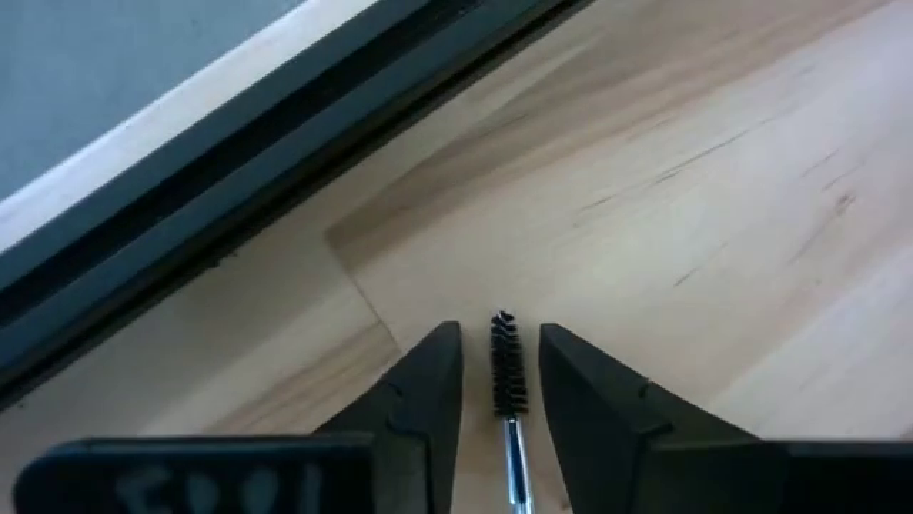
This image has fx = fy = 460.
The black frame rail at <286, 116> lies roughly 68 millimeters from the fingertips.
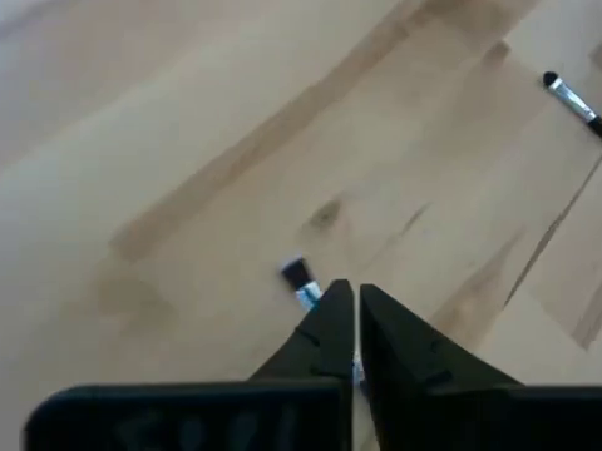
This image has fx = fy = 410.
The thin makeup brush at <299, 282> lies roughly 53 millimeters from the fingertips.
